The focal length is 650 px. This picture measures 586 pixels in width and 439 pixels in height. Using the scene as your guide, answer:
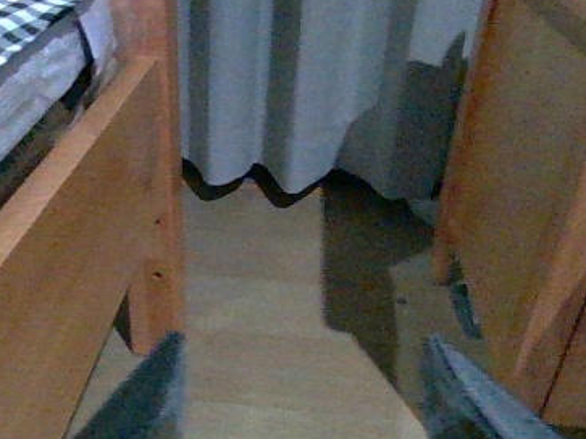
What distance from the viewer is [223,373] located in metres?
0.776

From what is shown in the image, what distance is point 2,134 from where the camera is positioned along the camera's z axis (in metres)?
0.338

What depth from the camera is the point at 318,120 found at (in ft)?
3.444

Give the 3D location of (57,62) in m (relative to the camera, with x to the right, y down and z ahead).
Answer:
(-0.155, -0.104, 0.412)

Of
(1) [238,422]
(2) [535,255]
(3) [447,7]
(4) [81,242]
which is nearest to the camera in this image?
(4) [81,242]

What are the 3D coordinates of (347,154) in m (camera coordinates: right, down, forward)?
(0.094, -0.114, 1.135)

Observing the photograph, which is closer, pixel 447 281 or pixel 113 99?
pixel 113 99

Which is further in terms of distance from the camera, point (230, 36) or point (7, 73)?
point (230, 36)

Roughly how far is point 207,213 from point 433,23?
47.2 cm

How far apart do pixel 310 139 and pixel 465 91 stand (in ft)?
1.059

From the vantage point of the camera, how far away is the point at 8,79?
0.346 metres

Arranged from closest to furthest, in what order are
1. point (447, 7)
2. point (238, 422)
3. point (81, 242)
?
point (81, 242) → point (238, 422) → point (447, 7)

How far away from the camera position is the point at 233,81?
0.998 metres

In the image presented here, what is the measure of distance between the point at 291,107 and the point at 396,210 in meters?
0.278

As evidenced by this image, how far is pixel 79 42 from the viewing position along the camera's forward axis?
44.6 cm

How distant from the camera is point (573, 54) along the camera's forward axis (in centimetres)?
50.9

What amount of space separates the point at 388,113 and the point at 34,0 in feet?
2.344

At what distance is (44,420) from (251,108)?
76.6 centimetres

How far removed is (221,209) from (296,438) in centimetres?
51.1

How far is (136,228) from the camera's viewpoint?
1.757 feet

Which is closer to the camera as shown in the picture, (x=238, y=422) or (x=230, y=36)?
(x=238, y=422)

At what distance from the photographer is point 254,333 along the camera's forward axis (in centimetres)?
84.3

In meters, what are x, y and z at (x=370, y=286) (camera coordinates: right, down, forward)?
(0.111, 0.097, 0.949)
